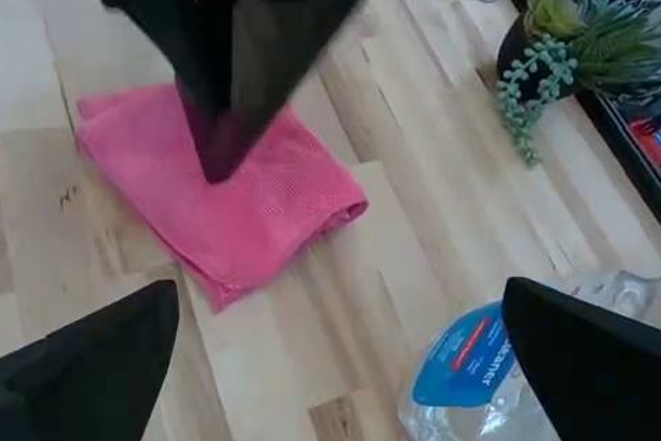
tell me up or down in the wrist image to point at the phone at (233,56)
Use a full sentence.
Going by the hand-eye camera, the hand must shift toward the phone at (233,56) up.
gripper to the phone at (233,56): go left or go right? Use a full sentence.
The side of the gripper that the phone at (233,56) is on is the left.
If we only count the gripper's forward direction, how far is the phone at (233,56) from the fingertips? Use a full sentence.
Measured along the approach axis, the fingertips are short of the phone at (233,56) by 10.9cm.
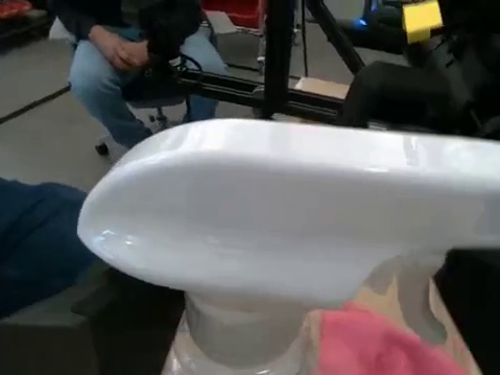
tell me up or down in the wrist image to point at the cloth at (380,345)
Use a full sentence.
Going by the hand-eye camera, the hand must shift toward the cloth at (380,345) down.
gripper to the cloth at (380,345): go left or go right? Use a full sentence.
The side of the gripper that the cloth at (380,345) is on is the right.
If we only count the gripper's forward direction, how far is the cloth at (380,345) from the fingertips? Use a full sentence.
Measured along the approach axis, the fingertips are short of the cloth at (380,345) by 13.2cm.
